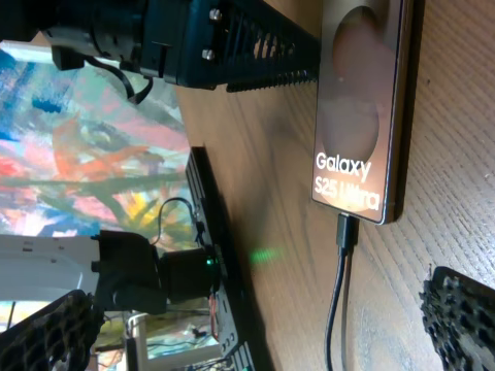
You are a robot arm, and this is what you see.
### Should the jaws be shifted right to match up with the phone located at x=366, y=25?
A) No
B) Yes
B

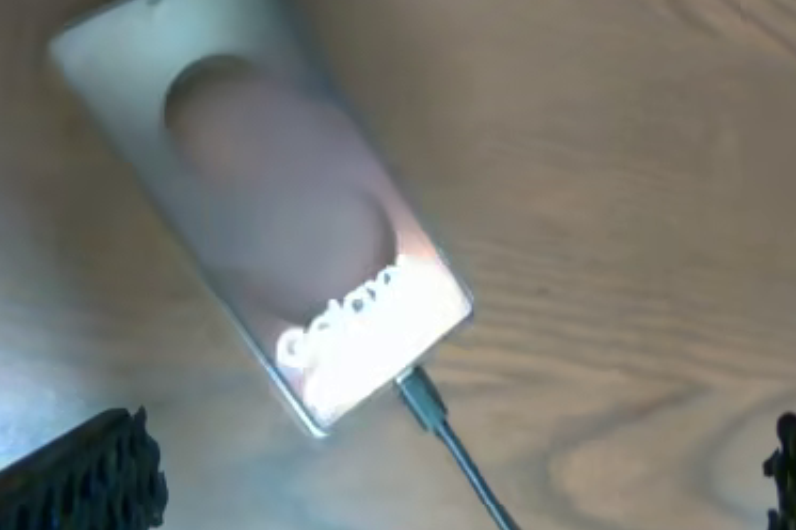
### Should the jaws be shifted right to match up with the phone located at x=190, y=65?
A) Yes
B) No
B

